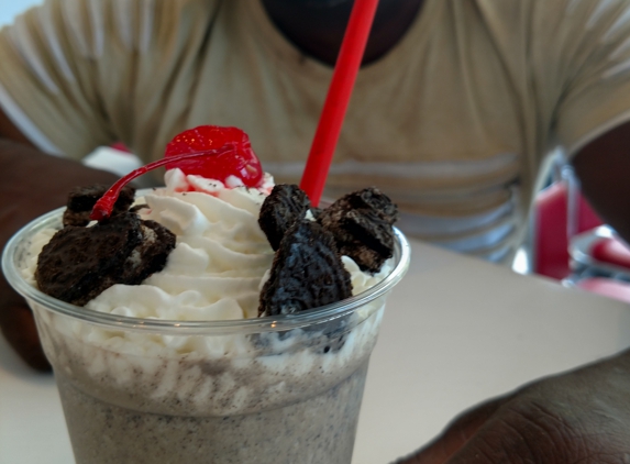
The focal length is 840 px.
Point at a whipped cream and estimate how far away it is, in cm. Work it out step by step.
Pixel: (201, 255)
Edge pixels: (23, 272), (389, 262)
Apparent span = sqrt((389 - 23)^2 + (272 - 262)^2) = 366 px
Real span: about 8.6 cm
Distance = focal length * real span / apparent span = 840 * 8.6 / 366 = 19.7 cm
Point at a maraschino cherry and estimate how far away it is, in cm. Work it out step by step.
Pixel: (198, 161)
Edge pixels: (95, 205), (251, 145)
Apparent span = sqrt((251 - 95)^2 + (205 - 145)^2) = 167 px
Real span: about 4.3 cm
Distance = focal length * real span / apparent span = 840 * 4.3 / 167 = 21.6 cm
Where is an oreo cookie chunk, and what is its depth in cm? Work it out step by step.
Pixel: (101, 256)
Edge pixels: (35, 278), (173, 234)
Apparent span = sqrt((173 - 35)^2 + (278 - 234)^2) = 145 px
Real span: about 3.2 cm
Distance = focal length * real span / apparent span = 840 * 3.2 / 145 = 18.5 cm
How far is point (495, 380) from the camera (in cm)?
27.7
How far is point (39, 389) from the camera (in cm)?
26.8
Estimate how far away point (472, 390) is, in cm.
27.2
